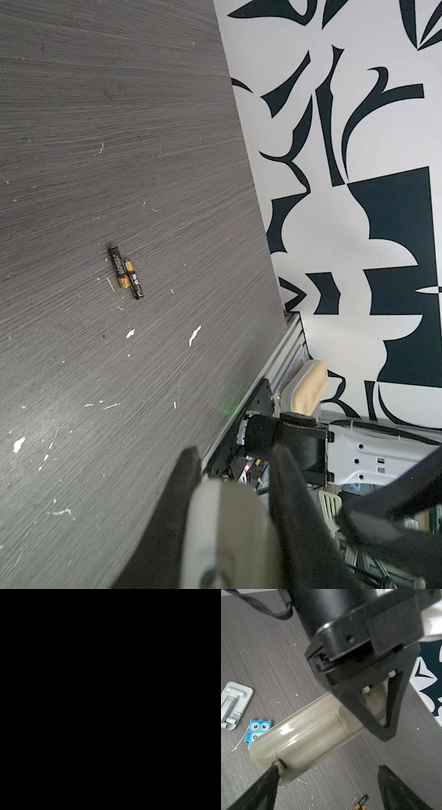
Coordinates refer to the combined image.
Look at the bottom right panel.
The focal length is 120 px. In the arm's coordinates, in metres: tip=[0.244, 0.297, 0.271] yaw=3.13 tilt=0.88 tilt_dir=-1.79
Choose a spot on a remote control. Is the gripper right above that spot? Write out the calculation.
Remote control: pixel (306, 734)
Spot straight below the gripper: (304, 759)
Error right in the picture ≈ -0.017 m
Error up in the picture ≈ 0.026 m
Picture right, in the arm's axes = (cos(yaw), sin(yaw)) = (cos(3.13), sin(3.13)) = (-1.000, 0.012)
Picture up, in the arm's axes = (-sin(yaw), cos(yaw)) = (-0.012, -1.000)
Move = error right × picture right + error up × picture up = -0.017 × (-1.000, 0.012) + 0.026 × (-0.012, -1.000) = (0.017, -0.026) m
Goal = tip + move = (0.244, 0.297) + (0.017, -0.026) = (0.261, 0.271) m
Distance to move = √(0.017² + (-0.026)²) = 0.031 m
Lined up (within 0.02 m)? 0.031 ≥ 0.02, so no
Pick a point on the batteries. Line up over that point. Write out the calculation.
Batteries: pixel (361, 801)
Spot straight below the gripper: (304, 759)
Error right in the picture ≈ 0.155 m
Error up in the picture ≈ -0.097 m
Picture right, in the arm's axes = (cos(yaw), sin(yaw)) = (cos(3.13), sin(3.13)) = (-1.000, 0.012)
Picture up, in the arm's axes = (-sin(yaw), cos(yaw)) = (-0.012, -1.000)
Move = error right × picture right + error up × picture up = 0.155 × (-1.000, 0.012) + (-0.097) × (-0.012, -1.000) = (-0.154, 0.099) m
Goal = tip + move = (0.244, 0.297) + (-0.154, 0.099) = (0.090, 0.396) m
Distance to move = √((-0.154)² + 0.099²) = 0.183 m
Lined up before the move (within 0.02 m)? 0.183 ≥ 0.02, so no
